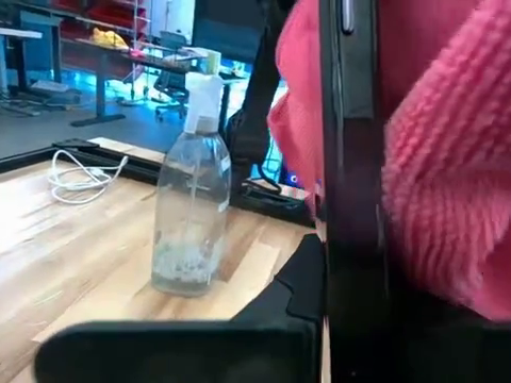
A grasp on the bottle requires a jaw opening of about 3.0 inches.
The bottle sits 14.5 inches from the camera.
